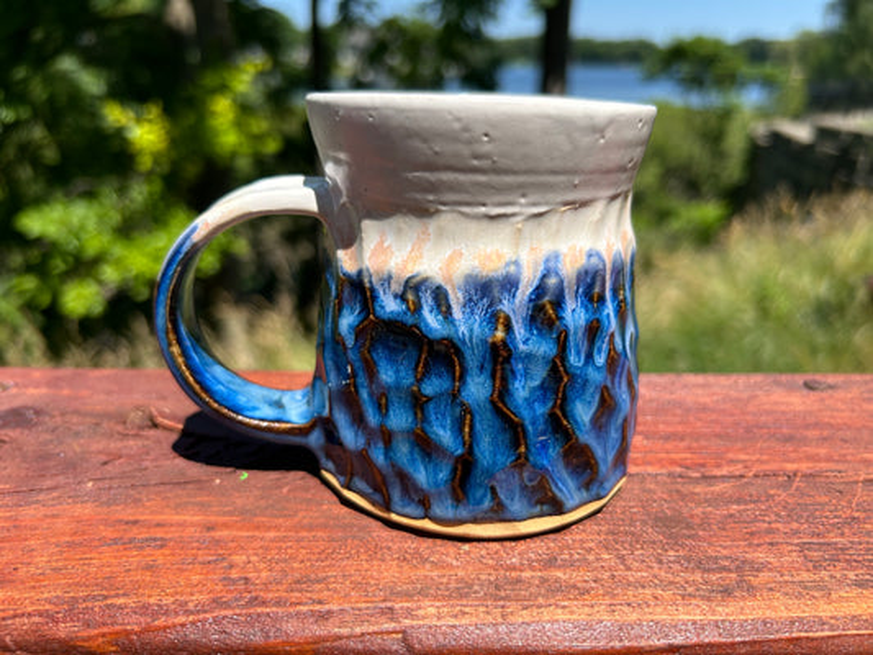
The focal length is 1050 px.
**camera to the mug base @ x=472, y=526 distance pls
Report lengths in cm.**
27.3

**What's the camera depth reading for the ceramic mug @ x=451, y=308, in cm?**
25.5

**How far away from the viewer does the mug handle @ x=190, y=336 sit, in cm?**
29.7

